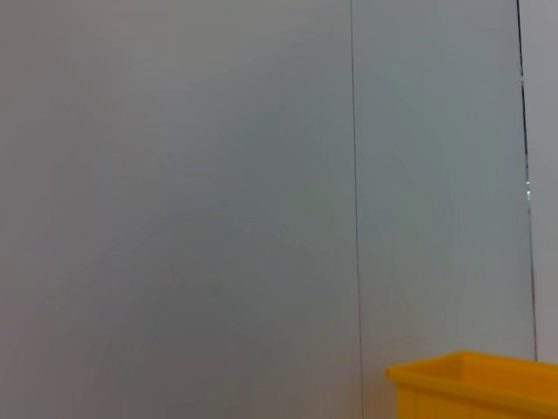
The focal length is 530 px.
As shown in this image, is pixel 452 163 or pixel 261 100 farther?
pixel 452 163

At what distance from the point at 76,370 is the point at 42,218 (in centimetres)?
11.4

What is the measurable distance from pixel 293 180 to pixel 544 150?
495mm

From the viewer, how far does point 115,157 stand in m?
0.419

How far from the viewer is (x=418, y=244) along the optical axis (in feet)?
2.184

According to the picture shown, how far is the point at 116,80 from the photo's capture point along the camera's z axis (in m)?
0.424

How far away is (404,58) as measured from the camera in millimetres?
669

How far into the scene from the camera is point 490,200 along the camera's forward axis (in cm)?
77.9

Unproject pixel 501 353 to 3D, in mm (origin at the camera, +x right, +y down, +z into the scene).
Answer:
(330, 205, 776)

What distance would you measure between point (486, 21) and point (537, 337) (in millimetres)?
489

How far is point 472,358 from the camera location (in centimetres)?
61.1

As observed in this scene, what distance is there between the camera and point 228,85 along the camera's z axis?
0.495 m

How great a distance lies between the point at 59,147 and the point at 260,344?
9.82 inches

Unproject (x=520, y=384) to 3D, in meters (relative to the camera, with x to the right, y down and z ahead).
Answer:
(0.260, 0.182, 0.565)

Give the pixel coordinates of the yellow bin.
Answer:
(479, 384)

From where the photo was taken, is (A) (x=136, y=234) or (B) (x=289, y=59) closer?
(A) (x=136, y=234)

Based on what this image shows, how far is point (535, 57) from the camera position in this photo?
2.753 ft

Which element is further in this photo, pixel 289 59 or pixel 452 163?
pixel 452 163
